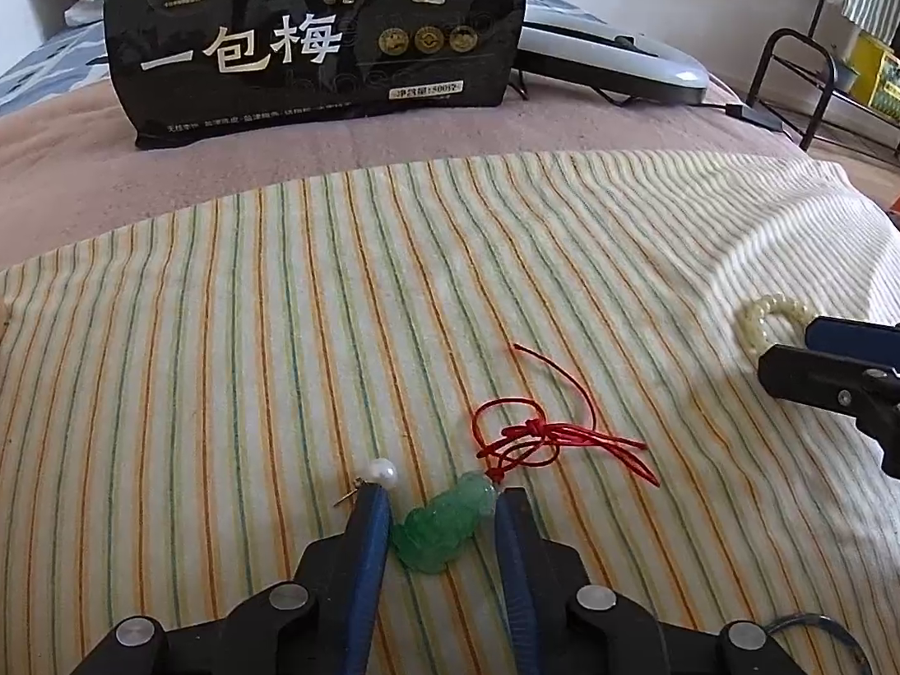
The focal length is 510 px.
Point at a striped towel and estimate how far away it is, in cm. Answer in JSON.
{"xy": [200, 375], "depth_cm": 14.1}
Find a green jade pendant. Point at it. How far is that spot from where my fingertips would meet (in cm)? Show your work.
Where the fingertips would meet: pixel (437, 505), depth: about 13.1 cm
Green jade pendant: pixel (433, 531), depth: about 11.2 cm
Forward = object depth - fingertip depth = 11.2 - 13.1 = -1.9 cm
Right of the fingertips: about -0.1 cm
Down from the fingertips: about 0.1 cm
Distance = sqrt(forward^2 + right^2 + down^2) = sqrt((-1.9)^2 + (-0.1)^2 + 0.1^2) = 1.9 cm
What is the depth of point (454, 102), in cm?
27.9
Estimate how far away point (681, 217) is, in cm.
21.7
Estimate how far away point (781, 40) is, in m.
1.25
